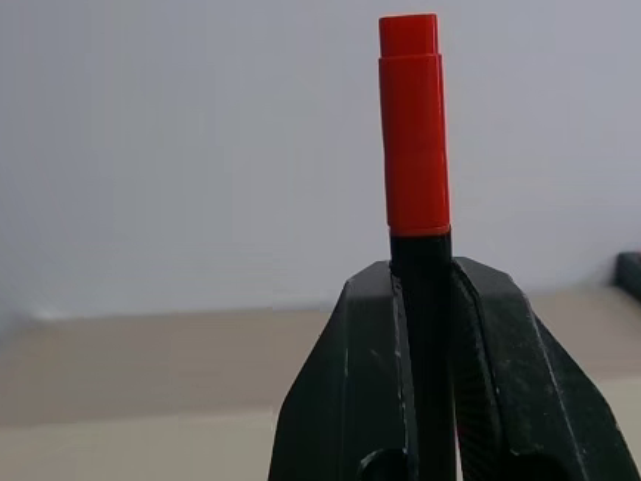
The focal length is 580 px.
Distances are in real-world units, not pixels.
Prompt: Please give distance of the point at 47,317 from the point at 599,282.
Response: 59.3 cm

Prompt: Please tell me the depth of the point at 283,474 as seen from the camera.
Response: 6.1 cm

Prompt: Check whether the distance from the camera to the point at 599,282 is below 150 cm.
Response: yes

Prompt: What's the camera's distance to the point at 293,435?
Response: 6.4 cm

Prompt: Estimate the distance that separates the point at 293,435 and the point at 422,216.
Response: 4.3 cm

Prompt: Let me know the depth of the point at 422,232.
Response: 9.4 cm

